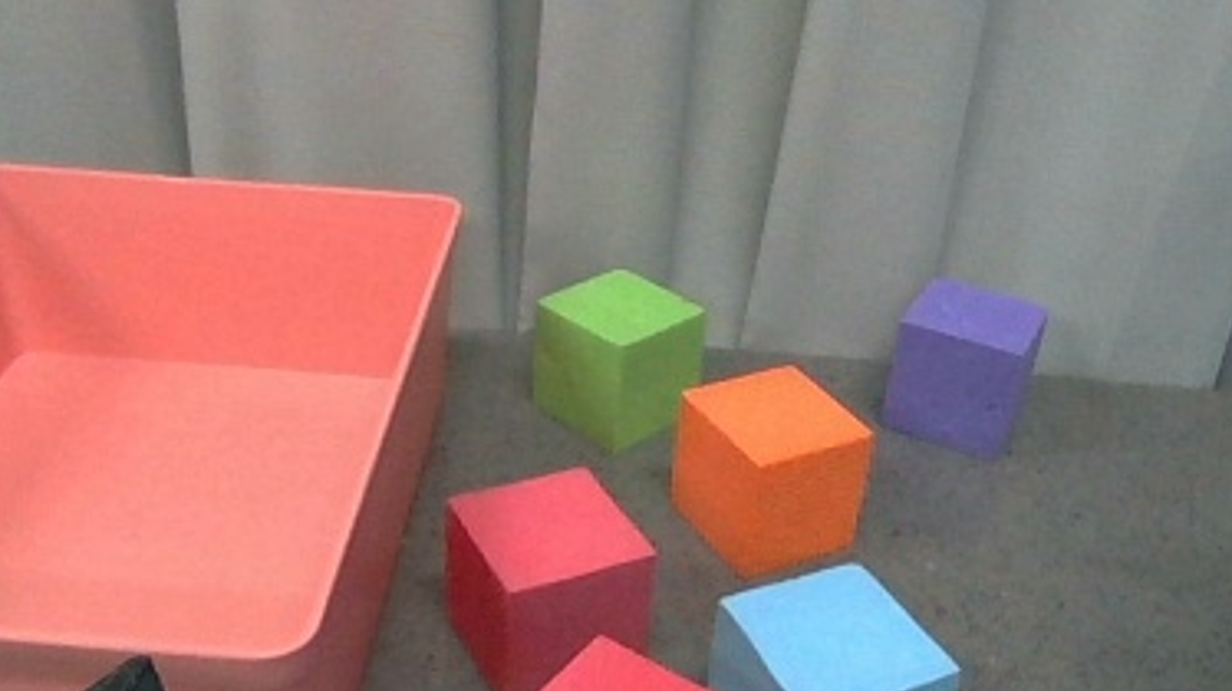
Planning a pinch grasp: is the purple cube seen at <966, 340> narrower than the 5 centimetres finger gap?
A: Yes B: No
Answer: B: No
